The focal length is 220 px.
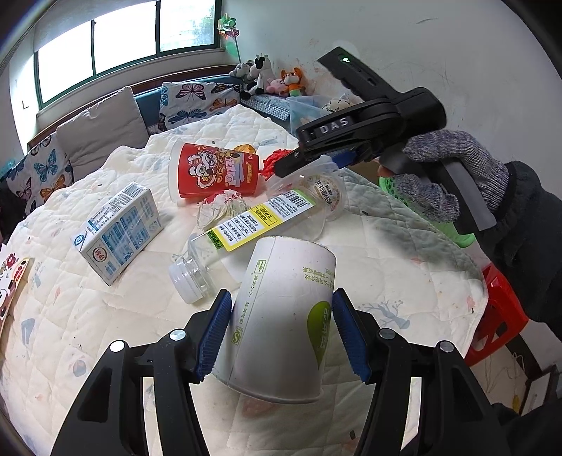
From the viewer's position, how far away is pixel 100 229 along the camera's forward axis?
0.525 feet

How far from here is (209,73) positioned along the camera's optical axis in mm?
1434

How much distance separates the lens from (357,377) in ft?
0.495

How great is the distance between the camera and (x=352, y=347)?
0.271ft

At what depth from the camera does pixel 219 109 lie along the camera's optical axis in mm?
1264

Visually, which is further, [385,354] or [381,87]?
[381,87]

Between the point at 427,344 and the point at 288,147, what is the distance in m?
0.409

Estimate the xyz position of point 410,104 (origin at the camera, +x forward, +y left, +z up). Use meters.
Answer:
(0.118, -0.099, 0.103)

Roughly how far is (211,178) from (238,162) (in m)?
0.039

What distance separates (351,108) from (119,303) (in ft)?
0.938

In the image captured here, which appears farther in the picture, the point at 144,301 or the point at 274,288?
the point at 144,301

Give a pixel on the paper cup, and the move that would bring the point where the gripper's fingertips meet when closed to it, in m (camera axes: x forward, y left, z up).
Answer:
[281, 316], offset (-0.035, -0.001, -0.001)

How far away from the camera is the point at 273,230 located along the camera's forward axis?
19.0 cm

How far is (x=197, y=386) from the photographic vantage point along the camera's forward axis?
0.138 m

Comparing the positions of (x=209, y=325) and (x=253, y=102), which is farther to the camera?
(x=253, y=102)

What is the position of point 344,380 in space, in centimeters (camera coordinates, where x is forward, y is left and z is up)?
(15.0, -5.5, -12.1)

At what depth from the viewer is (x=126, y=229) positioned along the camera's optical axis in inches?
7.51

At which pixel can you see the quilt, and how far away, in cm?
(386,281), 21.8 cm

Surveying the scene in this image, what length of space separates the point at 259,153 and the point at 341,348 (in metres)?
0.358
